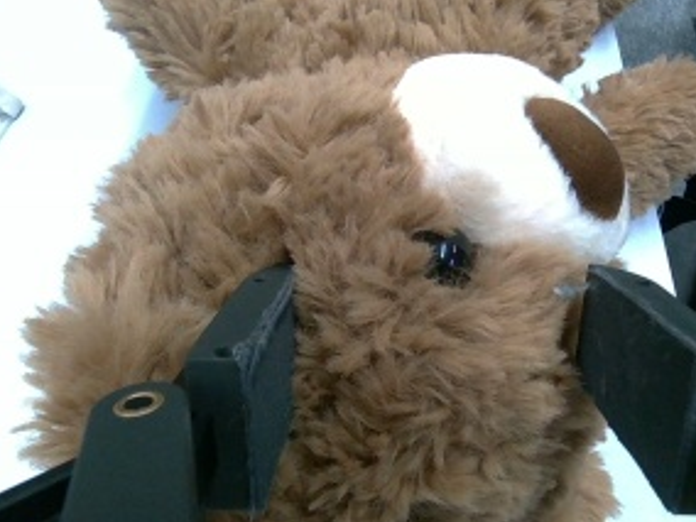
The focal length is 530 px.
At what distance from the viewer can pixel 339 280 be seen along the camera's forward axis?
0.300 feet

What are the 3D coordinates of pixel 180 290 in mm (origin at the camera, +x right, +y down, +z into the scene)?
(-31, 5, 102)

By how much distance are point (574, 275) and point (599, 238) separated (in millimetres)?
10

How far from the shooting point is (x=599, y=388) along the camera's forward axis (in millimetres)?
86

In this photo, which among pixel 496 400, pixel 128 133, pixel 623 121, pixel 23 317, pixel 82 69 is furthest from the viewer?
pixel 82 69

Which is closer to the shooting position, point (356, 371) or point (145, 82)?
point (356, 371)

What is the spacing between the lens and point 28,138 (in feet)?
0.87

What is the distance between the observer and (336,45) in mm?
183

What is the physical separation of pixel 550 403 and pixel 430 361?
0.02 meters

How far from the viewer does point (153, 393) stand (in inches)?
2.59

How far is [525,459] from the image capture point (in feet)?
0.29

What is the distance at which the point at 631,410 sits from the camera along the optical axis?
7.7 cm

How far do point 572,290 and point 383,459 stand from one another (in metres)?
0.04

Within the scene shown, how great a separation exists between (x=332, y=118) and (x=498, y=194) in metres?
0.04

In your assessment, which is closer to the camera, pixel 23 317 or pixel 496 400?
pixel 496 400

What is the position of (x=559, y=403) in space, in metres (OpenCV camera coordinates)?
(0.037, 0.025, 0.089)

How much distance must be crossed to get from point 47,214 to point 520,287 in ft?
0.72

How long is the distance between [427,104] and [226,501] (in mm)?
80

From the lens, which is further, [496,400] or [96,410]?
[496,400]

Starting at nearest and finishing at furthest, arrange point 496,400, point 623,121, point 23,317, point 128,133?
point 496,400, point 623,121, point 23,317, point 128,133

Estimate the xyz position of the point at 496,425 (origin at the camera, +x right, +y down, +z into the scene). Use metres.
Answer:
(0.024, 0.027, 0.085)

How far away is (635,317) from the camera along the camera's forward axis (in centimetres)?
7.5

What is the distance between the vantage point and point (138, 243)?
105 millimetres
